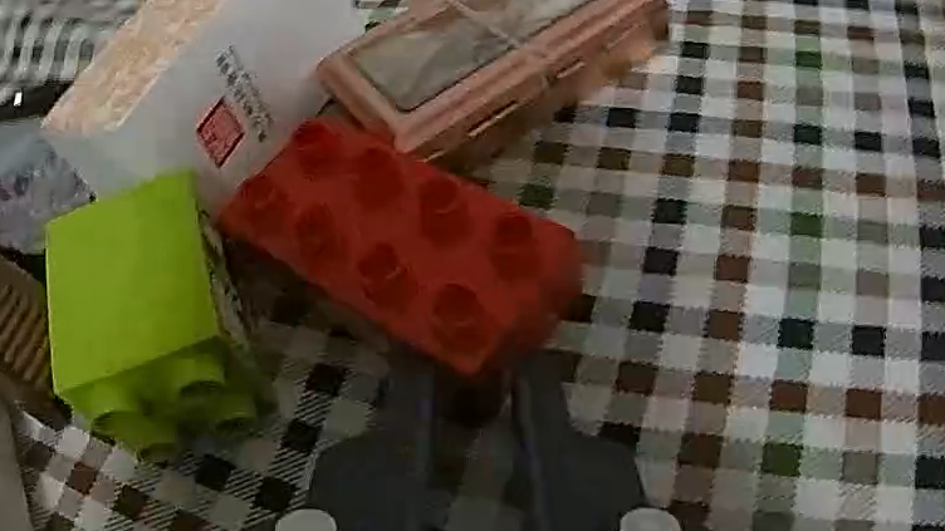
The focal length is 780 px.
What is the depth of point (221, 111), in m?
0.144
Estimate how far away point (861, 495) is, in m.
0.103
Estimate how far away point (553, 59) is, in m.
0.156
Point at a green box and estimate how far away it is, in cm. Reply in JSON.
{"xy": [152, 359], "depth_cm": 10.6}
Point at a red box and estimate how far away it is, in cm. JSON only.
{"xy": [453, 269], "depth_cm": 12.2}
